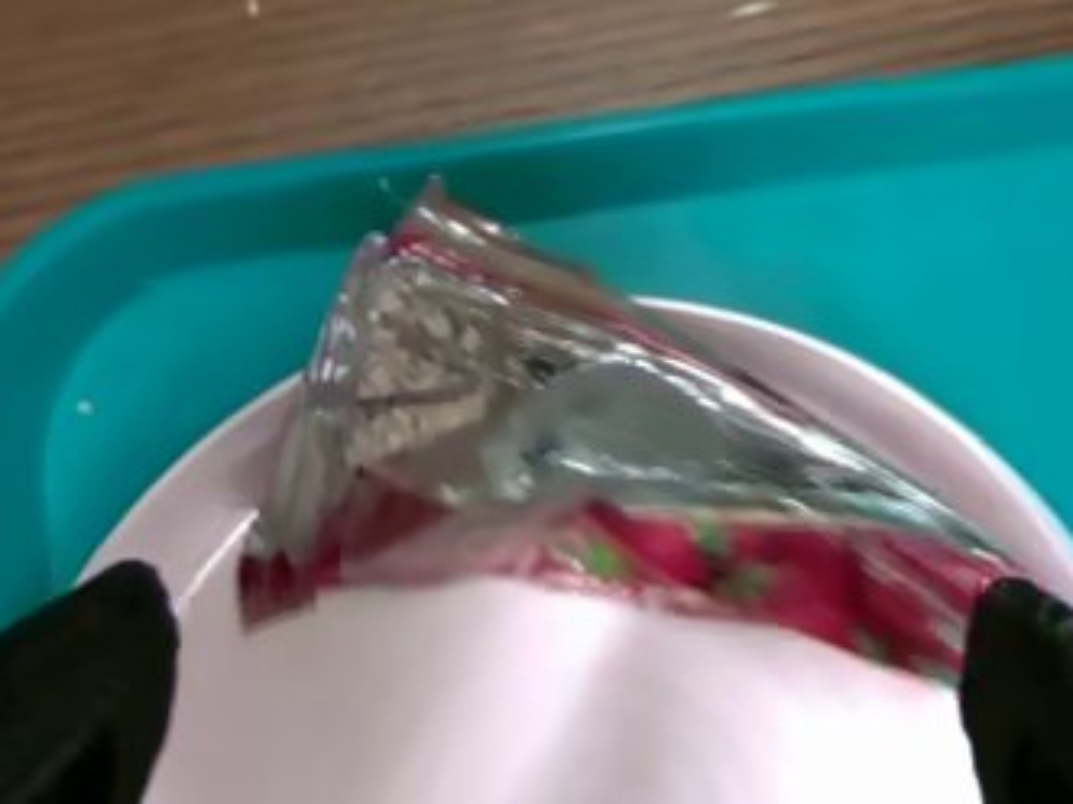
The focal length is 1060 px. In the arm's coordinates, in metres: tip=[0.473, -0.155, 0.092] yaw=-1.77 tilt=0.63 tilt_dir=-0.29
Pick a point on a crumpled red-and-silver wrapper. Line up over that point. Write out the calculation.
Crumpled red-and-silver wrapper: pixel (572, 442)
Spot straight below the gripper: (536, 541)
Error right in the image: about 0.004 m
Error up in the image: about 0.015 m
Image right, in the arm's axes = (cos(yaw), sin(yaw)) = (cos(-1.77), sin(-1.77)) = (-0.198, -0.980)
Image up, in the arm's axes = (-sin(yaw), cos(yaw)) = (0.980, -0.198)
Move = error right * image right + error up * image up = 0.004 * (-0.198, -0.980) + 0.015 * (0.980, -0.198) = (0.014, -0.007) m
Goal = tip + move = (0.473, -0.155) + (0.014, -0.007) = (0.487, -0.162) m
Length of the move = sqrt(0.014^2 + (-0.007)^2) = 0.016 m
Lined up to begin with (within 0.02 m)? 0.016 < 0.02, so yes
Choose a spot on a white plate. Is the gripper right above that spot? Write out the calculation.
White plate: pixel (604, 685)
Spot straight below the gripper: (536, 541)
Error right in the image: about 0.012 m
Error up in the image: about -0.026 m
Image right, in the arm's axes = (cos(yaw), sin(yaw)) = (cos(-1.77), sin(-1.77)) = (-0.198, -0.980)
Image up, in the arm's axes = (-sin(yaw), cos(yaw)) = (0.980, -0.198)
Move = error right * image right + error up * image up = 0.012 * (-0.198, -0.980) + (-0.026) * (0.980, -0.198) = (-0.028, -0.007) m
Goal = tip + move = (0.473, -0.155) + (-0.028, -0.007) = (0.445, -0.162) m
Length of the move = sqrt((-0.028)^2 + (-0.007)^2) = 0.029 m
Lined up (within 0.02 m)? 0.029 >= 0.02, so no
